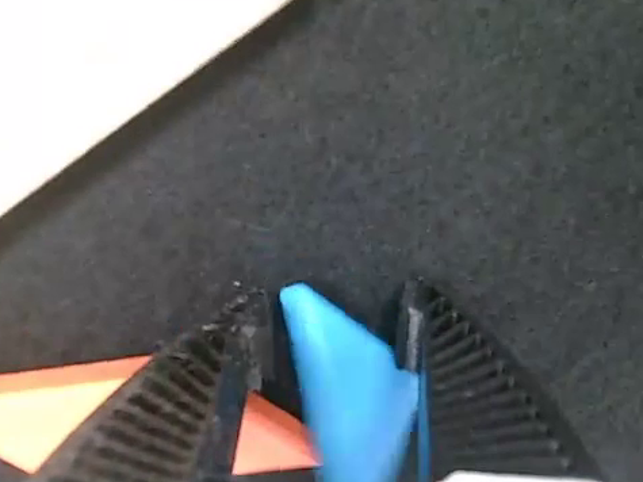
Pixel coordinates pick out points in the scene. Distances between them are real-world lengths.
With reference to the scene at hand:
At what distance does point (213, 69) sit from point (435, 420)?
0.216 feet

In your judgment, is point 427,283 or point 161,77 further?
point 427,283

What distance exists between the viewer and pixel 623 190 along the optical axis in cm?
12.1

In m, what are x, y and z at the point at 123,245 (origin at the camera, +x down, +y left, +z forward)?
(0.001, 0.035, 0.110)

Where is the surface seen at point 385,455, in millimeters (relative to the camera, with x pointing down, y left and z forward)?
(42, -12, 122)

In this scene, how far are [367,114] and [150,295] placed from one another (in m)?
0.052

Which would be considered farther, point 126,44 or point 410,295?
point 410,295

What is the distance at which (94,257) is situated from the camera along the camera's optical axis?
0.110 metres

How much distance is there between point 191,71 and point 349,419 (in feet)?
0.228

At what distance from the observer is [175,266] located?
11.3 centimetres

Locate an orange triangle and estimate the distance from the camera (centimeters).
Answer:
(19, 414), 11.2 centimeters

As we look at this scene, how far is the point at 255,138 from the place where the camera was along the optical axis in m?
0.106

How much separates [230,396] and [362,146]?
4.9cm

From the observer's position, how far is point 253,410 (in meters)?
0.120

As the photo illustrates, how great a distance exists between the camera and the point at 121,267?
0.365 ft

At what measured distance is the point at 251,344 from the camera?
0.111 metres

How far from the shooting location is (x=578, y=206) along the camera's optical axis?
0.121 m
